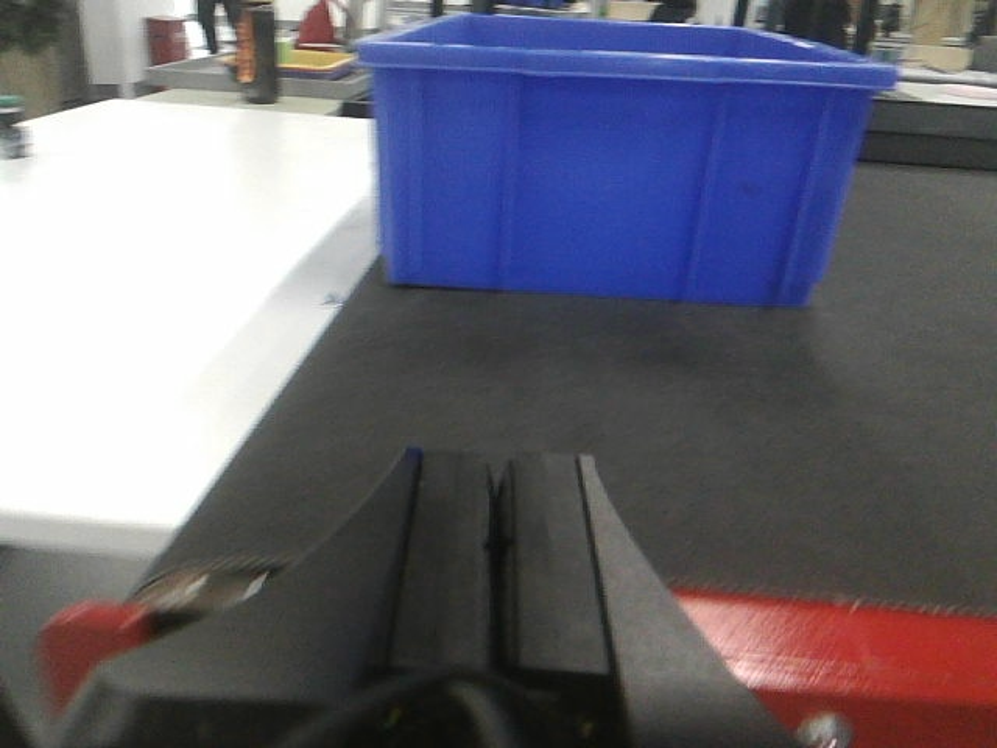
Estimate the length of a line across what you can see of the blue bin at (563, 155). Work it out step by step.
Real size ≈ 31.6 cm
Edge pixels: (378, 146), (849, 171)
Size in pixels = √((849 - 378)² + (171 - 146)²) = 472 px
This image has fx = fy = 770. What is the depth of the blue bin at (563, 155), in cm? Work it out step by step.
Depth = focal length × real size / size in pixels = 770 × 31.6 / 472 = 51.6 cm
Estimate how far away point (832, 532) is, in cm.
33.5
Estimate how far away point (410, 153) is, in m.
0.53
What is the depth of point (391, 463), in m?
0.37
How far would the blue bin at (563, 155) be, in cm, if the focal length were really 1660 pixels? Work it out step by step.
Depth = focal length × real size / size in pixels = 1660 × 31.6 / 472 = 111.1 cm
